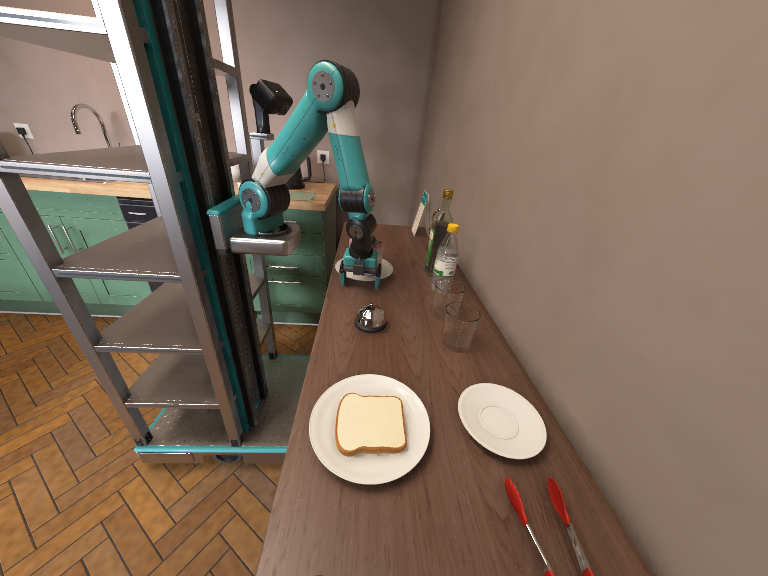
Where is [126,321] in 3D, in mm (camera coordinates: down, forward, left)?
(115, 977, 881)

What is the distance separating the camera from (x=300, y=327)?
2052 mm

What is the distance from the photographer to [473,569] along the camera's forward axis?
13.35 inches

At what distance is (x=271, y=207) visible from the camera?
2.586 ft

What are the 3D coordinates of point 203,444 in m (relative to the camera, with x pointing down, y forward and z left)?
(0.627, 1.143, 0.723)

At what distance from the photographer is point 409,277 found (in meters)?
0.989

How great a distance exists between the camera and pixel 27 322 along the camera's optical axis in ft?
6.100

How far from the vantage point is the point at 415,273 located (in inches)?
40.16

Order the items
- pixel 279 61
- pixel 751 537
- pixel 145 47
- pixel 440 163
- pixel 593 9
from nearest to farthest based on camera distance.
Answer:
pixel 751 537
pixel 593 9
pixel 145 47
pixel 440 163
pixel 279 61

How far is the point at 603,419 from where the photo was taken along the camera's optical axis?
0.437 m

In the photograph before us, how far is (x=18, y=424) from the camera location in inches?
50.72

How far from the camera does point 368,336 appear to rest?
0.695 metres

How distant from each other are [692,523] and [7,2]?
128.22 inches

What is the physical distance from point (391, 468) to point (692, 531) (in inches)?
13.65

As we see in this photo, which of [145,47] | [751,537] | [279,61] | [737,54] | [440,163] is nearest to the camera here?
[751,537]

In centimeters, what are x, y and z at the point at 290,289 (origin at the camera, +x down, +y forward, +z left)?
(1.0, 186.9, 61.2)

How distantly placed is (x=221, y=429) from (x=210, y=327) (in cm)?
60.9

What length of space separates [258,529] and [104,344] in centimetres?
82.5

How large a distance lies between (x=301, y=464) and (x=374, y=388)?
6.90 inches

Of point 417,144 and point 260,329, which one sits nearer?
point 260,329

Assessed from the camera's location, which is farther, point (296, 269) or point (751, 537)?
point (296, 269)

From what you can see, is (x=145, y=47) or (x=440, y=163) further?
(x=440, y=163)

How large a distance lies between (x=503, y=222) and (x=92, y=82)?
2.557 m
